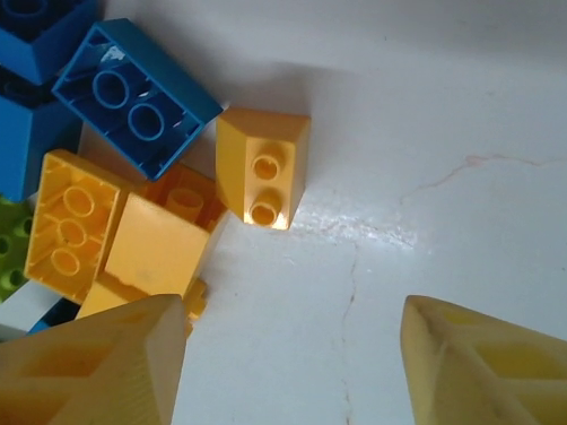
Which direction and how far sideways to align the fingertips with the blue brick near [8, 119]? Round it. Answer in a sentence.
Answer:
The horizontal offset in the image from the tool tip to the blue brick near [8, 119] is 10 cm to the left.
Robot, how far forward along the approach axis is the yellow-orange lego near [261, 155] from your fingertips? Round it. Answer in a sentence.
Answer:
The yellow-orange lego near [261, 155] lies ahead of the gripper tips, along the gripper axis, by 5 cm.
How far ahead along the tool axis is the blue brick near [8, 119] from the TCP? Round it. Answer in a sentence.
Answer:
Ignoring sideways offset, the blue brick near [8, 119] is ahead of the fingertips along the gripper's axis by 7 cm.
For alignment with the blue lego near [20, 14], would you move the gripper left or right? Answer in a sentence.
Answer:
From the hand's current position, the blue lego near [20, 14] is to the left.
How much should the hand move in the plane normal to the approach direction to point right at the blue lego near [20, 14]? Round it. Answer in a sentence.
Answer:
It's 9 cm to the left and 5 cm up in the gripper's frame.
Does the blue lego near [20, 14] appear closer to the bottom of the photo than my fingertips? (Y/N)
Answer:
N.
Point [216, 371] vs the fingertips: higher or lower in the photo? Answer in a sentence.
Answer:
In the photo, point [216, 371] appears lower than the fingertips.
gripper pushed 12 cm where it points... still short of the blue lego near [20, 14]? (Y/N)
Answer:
N
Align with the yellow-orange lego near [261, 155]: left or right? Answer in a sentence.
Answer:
Relative to my fingers, the yellow-orange lego near [261, 155] is on my left.
